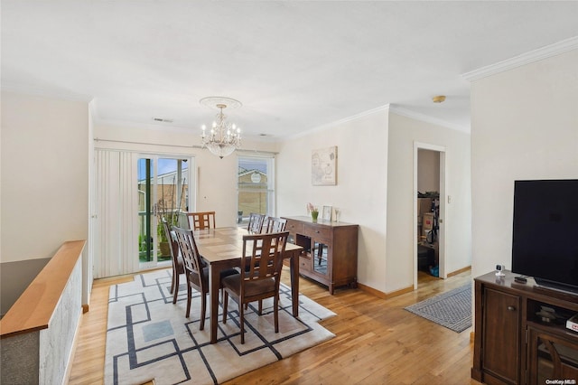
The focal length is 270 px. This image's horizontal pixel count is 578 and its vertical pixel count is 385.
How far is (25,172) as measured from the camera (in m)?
2.88

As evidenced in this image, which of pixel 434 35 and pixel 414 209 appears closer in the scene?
pixel 434 35

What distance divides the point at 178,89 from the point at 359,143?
2463 millimetres

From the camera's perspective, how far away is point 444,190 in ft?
13.8

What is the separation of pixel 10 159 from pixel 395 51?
12.8 ft

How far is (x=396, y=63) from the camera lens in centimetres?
230

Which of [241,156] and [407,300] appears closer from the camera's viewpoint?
[407,300]

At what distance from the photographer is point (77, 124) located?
3102mm

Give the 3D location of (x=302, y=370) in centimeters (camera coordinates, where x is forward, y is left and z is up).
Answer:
(211, -11, -139)

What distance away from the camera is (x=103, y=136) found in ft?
14.0

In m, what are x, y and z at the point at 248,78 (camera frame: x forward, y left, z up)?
(2.62, 0.39, 1.11)

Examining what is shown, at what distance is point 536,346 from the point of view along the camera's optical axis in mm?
1707

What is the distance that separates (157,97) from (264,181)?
10.4ft

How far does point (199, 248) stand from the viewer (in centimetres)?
290

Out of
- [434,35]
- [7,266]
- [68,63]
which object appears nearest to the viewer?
[434,35]

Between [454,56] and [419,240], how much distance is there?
341 centimetres

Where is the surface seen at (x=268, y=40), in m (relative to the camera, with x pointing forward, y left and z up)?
(1.94, 0.15, 1.10)

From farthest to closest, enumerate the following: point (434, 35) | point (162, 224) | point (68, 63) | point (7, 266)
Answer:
point (162, 224) > point (7, 266) > point (68, 63) > point (434, 35)

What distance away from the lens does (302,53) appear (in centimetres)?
214

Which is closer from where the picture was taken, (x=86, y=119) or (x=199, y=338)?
(x=199, y=338)

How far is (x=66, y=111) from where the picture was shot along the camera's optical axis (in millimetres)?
3053

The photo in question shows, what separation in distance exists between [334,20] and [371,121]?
2.16 m

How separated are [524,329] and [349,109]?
9.40 ft
